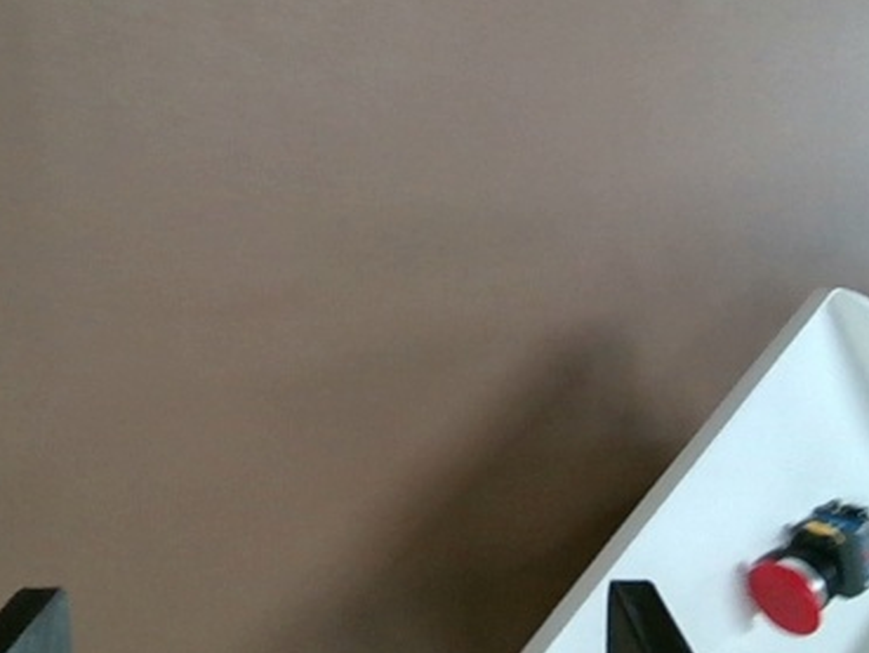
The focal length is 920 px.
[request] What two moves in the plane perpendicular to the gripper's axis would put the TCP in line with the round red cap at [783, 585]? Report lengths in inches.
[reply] 7.7 in right and 4.7 in down
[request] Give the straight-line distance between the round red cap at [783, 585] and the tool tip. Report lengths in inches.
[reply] ~13.9 in
